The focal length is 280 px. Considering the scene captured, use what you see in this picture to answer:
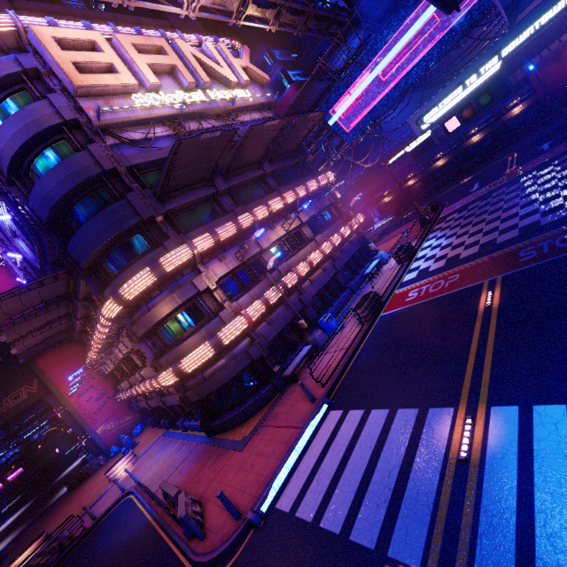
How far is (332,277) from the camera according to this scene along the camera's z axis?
22.5 meters

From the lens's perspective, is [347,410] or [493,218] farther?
[493,218]

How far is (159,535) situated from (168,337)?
27.8ft

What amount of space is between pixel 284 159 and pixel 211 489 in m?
22.5

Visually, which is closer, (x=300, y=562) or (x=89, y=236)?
(x=300, y=562)

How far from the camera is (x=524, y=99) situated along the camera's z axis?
125 feet

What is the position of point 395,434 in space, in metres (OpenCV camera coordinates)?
(3.23, 4.36, 8.18)

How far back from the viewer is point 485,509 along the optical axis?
5.31 metres

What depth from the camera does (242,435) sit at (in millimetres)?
14008

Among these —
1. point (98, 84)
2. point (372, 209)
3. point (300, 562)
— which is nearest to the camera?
point (300, 562)

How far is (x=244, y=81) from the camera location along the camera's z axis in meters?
21.4

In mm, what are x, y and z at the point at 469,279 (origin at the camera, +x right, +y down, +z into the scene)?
(8613, -184, 13094)

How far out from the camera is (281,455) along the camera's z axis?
1051 cm

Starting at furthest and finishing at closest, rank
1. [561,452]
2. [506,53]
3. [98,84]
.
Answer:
[98,84] → [506,53] → [561,452]

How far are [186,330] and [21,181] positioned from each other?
11892 mm

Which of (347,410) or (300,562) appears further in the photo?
(347,410)

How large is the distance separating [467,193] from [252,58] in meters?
52.2

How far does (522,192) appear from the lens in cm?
1836

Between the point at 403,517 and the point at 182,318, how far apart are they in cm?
1264

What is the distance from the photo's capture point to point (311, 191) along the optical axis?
23.1 meters

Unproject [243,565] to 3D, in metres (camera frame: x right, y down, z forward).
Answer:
(-1.10, 7.67, 7.71)

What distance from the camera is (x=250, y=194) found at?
2083 centimetres

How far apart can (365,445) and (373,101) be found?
88.7ft
